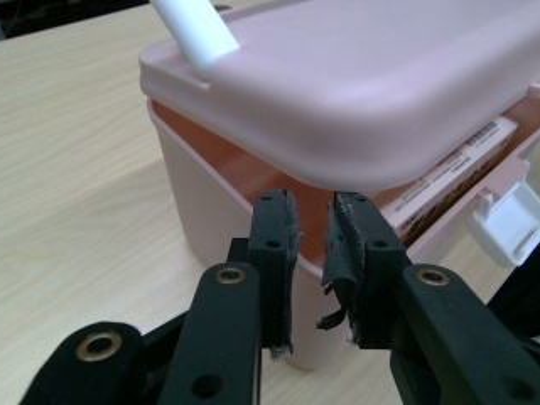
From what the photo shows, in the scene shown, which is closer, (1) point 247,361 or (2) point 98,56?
(1) point 247,361

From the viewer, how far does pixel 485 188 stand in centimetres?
16.4

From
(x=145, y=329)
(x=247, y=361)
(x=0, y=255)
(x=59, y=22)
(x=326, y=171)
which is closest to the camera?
(x=247, y=361)

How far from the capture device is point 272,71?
13.7cm

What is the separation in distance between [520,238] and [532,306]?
20.5cm

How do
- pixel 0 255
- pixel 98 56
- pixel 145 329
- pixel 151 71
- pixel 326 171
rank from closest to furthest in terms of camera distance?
pixel 326 171 → pixel 151 71 → pixel 145 329 → pixel 0 255 → pixel 98 56

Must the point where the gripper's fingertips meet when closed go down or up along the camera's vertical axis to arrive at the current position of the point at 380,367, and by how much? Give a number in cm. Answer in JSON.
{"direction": "down", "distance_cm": 9.9}

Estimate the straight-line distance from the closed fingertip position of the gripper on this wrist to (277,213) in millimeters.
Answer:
24

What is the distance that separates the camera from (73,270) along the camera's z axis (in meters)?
0.270

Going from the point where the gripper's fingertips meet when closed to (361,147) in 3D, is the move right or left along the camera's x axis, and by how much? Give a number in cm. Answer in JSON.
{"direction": "right", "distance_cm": 1.8}

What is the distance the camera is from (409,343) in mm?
73

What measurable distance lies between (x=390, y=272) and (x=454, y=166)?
0.560 ft

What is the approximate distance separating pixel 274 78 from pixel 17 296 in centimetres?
24.1

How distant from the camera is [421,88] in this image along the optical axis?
0.124m

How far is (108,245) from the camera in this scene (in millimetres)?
285

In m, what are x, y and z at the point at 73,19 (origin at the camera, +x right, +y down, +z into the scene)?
(-0.914, -0.853, 1.718)

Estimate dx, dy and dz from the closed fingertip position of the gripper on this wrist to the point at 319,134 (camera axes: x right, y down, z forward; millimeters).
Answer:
(4, -30, 9)

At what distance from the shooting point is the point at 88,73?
1.436 ft

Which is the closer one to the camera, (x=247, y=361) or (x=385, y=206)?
(x=247, y=361)

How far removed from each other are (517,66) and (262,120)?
0.120 meters

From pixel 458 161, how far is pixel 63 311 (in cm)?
27.5

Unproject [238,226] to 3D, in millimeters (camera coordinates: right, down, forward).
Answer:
(-14, 11, 173)

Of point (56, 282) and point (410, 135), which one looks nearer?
point (410, 135)

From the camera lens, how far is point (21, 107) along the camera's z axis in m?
0.391

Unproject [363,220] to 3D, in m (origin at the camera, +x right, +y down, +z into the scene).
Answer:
(0.023, 0.004, 0.088)

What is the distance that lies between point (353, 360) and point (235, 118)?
0.579ft

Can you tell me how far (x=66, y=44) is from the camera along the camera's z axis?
480 millimetres
